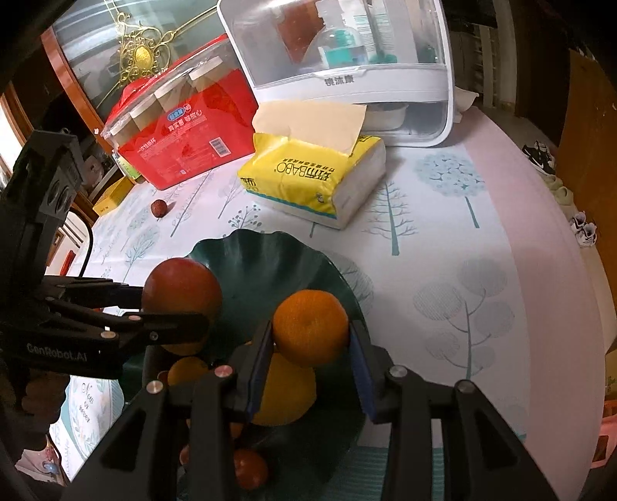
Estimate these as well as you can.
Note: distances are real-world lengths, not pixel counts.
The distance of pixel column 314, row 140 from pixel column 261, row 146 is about 5.4 centimeters.
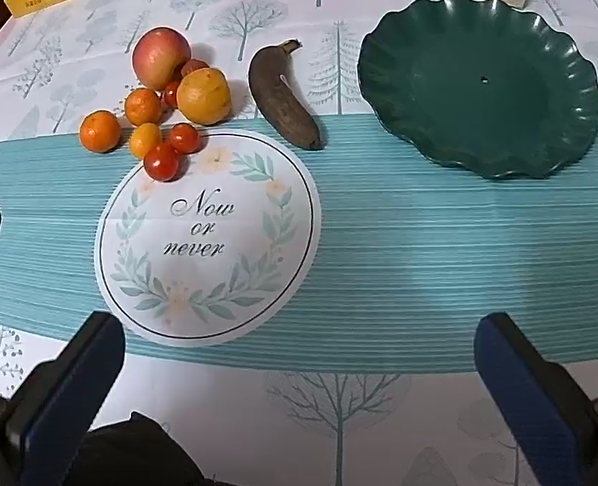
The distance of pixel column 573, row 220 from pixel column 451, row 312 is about 13.2 centimeters.
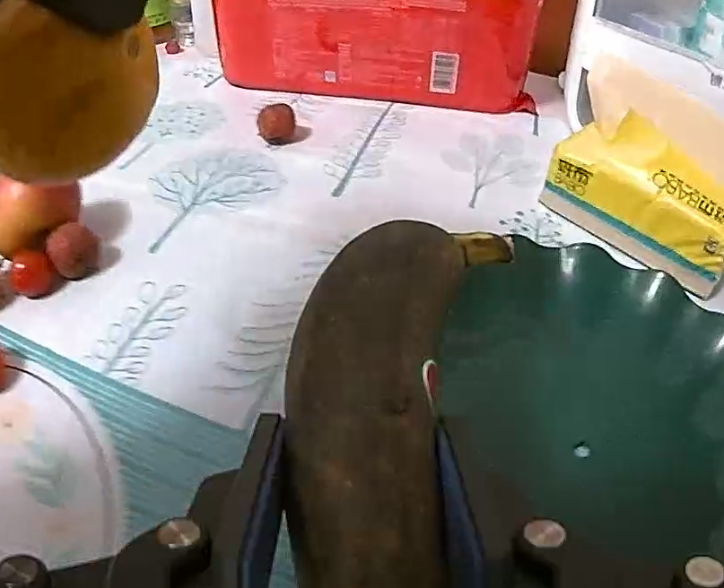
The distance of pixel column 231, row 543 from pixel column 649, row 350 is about 24.9 centimeters.
